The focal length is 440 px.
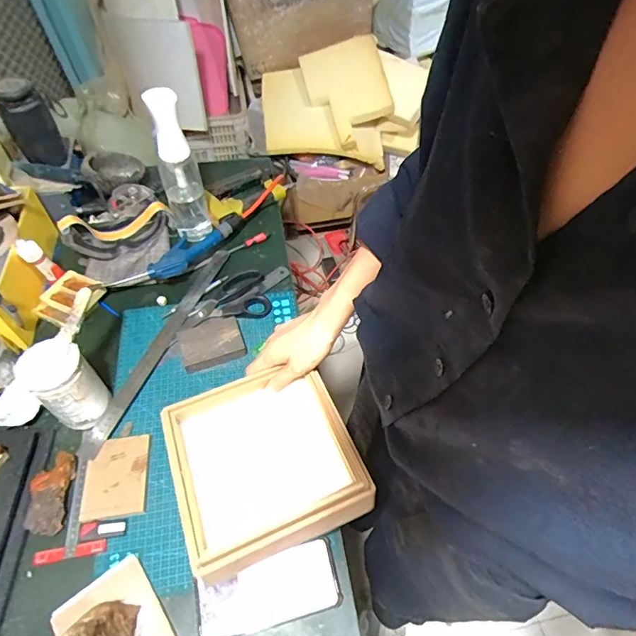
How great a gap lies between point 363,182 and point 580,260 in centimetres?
158.8

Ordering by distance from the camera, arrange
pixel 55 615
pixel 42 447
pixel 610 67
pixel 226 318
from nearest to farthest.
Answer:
pixel 610 67 → pixel 55 615 → pixel 42 447 → pixel 226 318

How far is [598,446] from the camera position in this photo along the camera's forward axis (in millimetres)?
182

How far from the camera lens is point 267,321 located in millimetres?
786

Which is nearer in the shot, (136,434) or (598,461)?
(598,461)

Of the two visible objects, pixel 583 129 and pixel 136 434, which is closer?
pixel 583 129

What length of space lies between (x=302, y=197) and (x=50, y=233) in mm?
931

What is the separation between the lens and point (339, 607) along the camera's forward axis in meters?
0.538

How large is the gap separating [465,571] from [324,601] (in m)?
0.180

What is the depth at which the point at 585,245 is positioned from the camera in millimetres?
176

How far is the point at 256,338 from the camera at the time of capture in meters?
0.755

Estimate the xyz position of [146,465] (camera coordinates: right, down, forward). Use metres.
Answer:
(-0.238, 0.205, 0.628)

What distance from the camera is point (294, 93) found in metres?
1.616

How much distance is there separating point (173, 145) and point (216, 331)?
316 millimetres

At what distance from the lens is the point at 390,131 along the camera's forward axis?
1728 millimetres

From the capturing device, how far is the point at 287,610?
1.735 feet

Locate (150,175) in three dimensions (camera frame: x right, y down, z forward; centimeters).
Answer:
(-36.2, -30.9, 97.8)

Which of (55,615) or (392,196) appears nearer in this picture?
(392,196)

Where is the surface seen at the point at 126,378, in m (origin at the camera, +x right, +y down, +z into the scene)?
(-0.302, 0.096, 0.716)

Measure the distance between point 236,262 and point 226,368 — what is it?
0.242 metres

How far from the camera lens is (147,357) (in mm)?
740

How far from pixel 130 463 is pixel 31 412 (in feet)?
0.568

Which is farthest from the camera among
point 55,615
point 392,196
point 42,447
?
point 42,447
